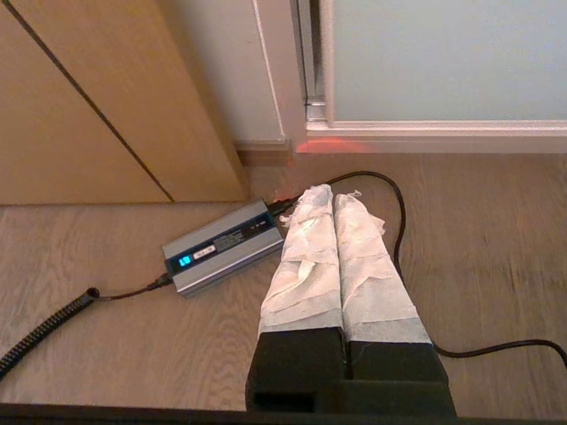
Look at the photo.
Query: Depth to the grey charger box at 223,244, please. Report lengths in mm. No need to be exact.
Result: 754 mm
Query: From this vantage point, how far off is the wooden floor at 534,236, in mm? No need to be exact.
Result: 738 mm
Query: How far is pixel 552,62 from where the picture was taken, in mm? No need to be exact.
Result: 625 mm
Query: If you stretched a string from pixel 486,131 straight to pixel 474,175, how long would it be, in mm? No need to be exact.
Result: 94 mm
